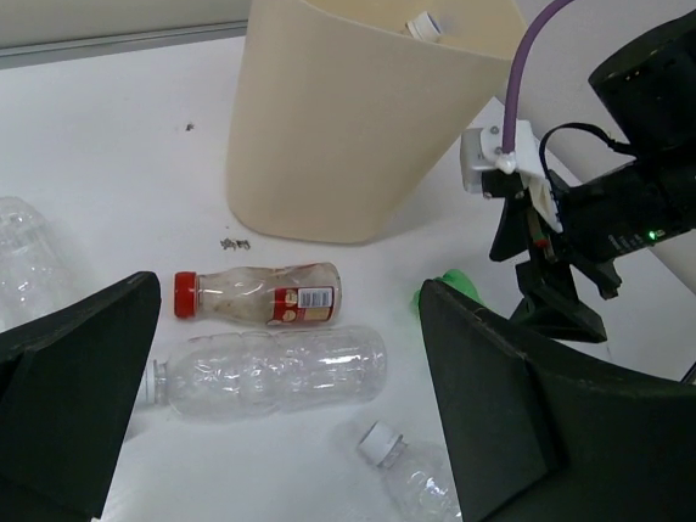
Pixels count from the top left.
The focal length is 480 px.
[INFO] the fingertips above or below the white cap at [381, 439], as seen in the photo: above
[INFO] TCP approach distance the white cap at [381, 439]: 3.3 cm
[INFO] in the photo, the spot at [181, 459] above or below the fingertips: below
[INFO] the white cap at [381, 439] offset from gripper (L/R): right 6.5 cm
